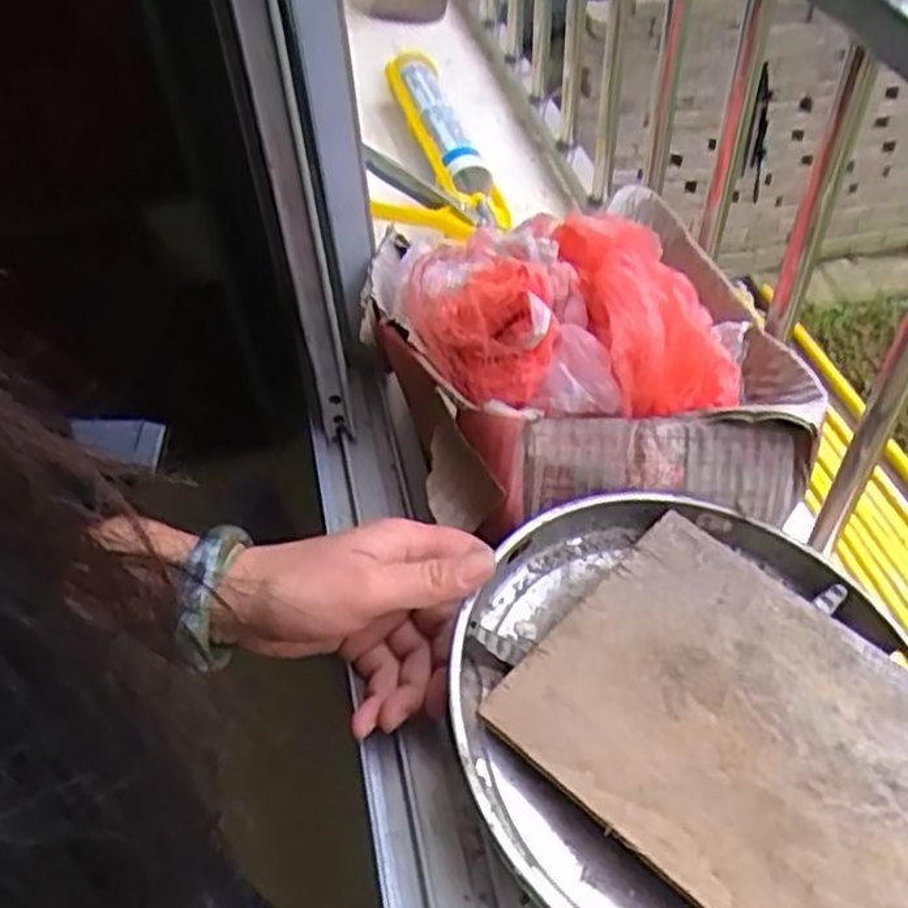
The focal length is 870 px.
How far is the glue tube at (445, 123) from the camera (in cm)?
82.3
